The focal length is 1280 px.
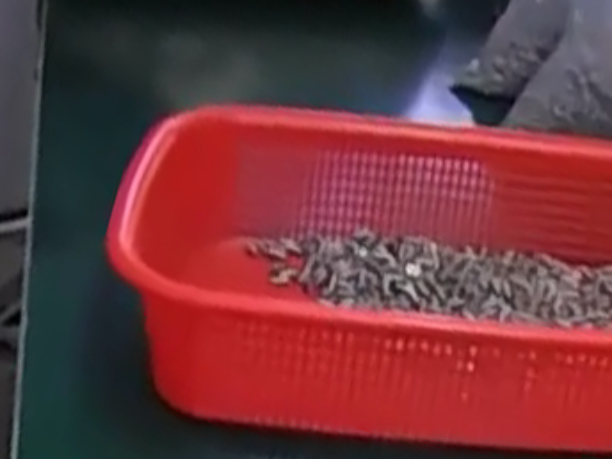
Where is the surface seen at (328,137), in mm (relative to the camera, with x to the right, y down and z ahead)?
(12, -47, 660)

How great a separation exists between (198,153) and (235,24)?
436mm

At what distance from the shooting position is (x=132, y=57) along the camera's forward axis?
1.04 metres

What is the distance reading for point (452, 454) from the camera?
52.7cm

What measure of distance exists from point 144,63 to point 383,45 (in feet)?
0.63

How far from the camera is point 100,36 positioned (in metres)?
1.04

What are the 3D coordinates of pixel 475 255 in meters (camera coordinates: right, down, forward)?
(0.088, 0.013, 0.655)

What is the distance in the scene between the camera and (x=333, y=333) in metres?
0.49

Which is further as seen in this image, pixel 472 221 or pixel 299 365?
pixel 472 221

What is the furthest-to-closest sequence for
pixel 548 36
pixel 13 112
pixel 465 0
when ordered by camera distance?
pixel 13 112 > pixel 465 0 > pixel 548 36

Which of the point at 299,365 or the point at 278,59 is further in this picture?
the point at 278,59

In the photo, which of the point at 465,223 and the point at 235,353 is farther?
the point at 465,223

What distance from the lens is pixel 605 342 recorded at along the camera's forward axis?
0.48m

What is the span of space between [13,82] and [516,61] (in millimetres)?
1130

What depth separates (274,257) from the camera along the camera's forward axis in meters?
0.65

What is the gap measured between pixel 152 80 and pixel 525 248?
1.572 ft

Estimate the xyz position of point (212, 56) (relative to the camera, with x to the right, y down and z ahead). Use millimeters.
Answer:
(-75, -141, 1062)

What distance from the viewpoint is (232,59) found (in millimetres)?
1059

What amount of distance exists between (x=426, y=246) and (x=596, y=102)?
18.2 centimetres

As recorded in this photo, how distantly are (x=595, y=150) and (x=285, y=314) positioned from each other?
0.24m

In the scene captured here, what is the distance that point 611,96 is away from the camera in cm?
75.1

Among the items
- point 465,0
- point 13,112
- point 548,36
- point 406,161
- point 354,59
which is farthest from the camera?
point 13,112

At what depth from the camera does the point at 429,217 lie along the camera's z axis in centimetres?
67.5
